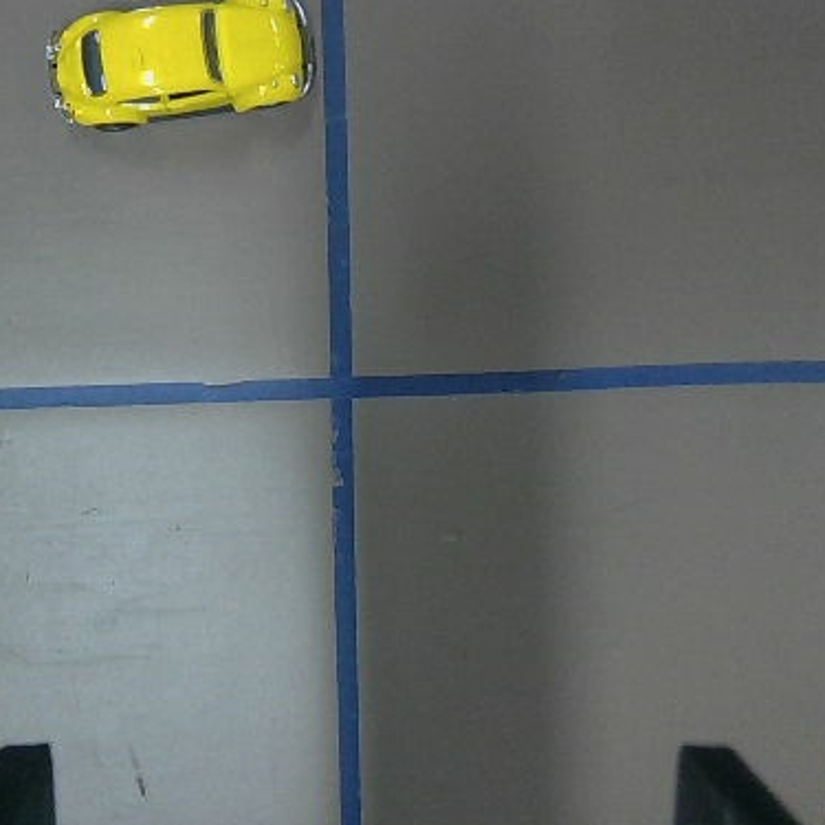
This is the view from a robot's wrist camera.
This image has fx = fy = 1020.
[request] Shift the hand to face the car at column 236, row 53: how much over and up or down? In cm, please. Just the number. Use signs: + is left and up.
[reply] (+3.2, +17.3)
